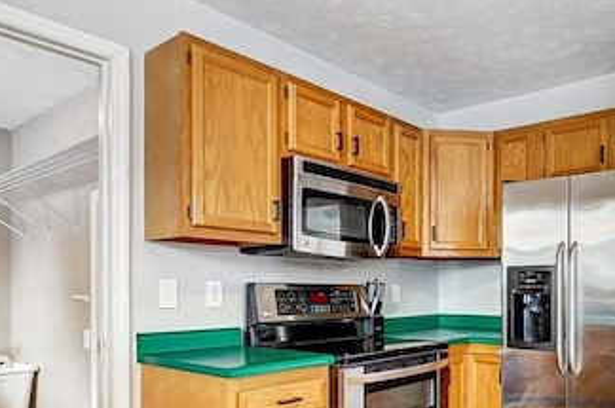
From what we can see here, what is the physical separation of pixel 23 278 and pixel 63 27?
252 centimetres

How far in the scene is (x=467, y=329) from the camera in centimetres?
371

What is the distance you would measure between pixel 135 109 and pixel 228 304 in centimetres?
96

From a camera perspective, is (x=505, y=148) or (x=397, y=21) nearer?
(x=397, y=21)

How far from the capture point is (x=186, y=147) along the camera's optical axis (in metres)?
2.28

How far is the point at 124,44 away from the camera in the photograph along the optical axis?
2541 mm

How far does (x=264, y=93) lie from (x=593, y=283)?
1.72 m

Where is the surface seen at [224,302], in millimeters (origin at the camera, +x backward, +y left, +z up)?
(-2695, 383, -492)

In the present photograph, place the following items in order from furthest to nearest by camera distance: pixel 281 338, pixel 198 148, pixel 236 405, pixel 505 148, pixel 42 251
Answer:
pixel 42 251 > pixel 505 148 > pixel 281 338 > pixel 198 148 > pixel 236 405

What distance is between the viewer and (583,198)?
232 centimetres

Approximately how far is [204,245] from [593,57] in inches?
94.9

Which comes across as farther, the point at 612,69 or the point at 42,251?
the point at 42,251

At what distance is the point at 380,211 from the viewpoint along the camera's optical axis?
114 inches

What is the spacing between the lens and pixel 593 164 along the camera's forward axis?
2940 millimetres

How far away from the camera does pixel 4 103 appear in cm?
409

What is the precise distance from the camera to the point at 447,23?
276 cm

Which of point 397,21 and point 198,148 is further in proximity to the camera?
point 397,21

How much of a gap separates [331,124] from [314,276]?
2.89ft

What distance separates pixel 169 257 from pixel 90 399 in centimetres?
134

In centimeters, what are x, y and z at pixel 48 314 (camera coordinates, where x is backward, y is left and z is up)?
(-391, 167, -76)

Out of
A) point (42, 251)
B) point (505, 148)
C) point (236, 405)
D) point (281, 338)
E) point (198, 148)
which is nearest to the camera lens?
point (236, 405)

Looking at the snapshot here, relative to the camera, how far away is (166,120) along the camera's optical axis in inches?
94.0

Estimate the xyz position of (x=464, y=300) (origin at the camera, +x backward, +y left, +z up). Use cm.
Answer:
(-381, -118, -72)
